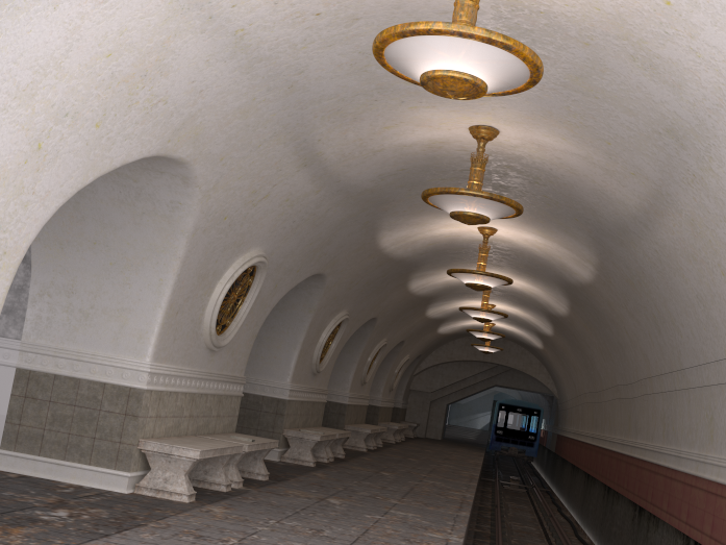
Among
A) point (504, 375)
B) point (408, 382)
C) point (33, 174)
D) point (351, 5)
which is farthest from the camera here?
point (504, 375)

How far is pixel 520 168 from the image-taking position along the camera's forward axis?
10.2m

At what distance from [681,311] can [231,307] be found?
505 centimetres

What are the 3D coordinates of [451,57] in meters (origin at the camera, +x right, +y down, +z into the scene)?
(0.49, -1.18, 5.16)

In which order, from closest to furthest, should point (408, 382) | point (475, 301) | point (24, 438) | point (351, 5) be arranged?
point (351, 5), point (24, 438), point (475, 301), point (408, 382)

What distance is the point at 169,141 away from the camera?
7.03 meters

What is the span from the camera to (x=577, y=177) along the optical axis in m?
9.64

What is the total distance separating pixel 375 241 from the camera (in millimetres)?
13530

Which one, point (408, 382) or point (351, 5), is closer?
point (351, 5)

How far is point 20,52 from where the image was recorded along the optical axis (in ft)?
16.7

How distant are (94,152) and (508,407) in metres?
36.5

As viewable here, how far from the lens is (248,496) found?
382 inches

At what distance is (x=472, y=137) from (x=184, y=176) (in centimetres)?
308

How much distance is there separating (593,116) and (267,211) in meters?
3.56

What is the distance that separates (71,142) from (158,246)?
265 centimetres

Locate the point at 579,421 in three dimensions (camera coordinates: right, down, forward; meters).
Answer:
(5.89, 4.05, 24.71)

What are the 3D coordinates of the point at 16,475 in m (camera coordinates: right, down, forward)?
(-3.20, 1.88, 8.59)

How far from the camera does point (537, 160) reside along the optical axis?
9.69 meters

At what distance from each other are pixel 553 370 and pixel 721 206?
2301 centimetres

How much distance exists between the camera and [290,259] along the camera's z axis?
11558 mm

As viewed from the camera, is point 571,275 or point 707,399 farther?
point 571,275

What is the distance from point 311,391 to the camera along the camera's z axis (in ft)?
53.4

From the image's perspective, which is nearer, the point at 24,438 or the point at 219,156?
the point at 219,156
